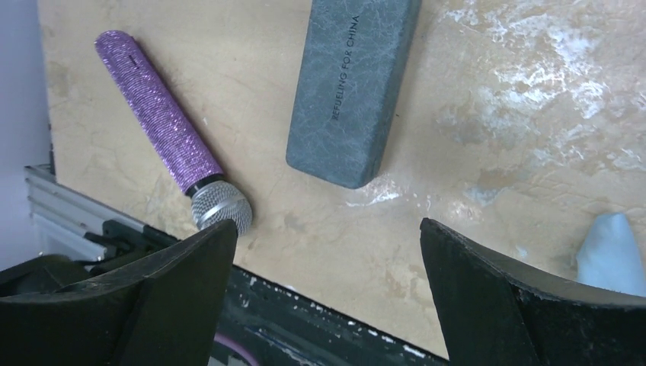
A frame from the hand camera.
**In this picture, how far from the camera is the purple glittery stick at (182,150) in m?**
about 0.301 m

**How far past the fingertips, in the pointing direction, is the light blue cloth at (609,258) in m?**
about 0.013 m

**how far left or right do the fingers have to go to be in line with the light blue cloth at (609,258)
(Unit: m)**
0.157 m to the right

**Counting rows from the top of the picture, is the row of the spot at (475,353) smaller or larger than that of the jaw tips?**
larger

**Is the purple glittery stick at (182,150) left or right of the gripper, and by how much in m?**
0.132 m to the left

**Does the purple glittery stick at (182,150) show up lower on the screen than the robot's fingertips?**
no

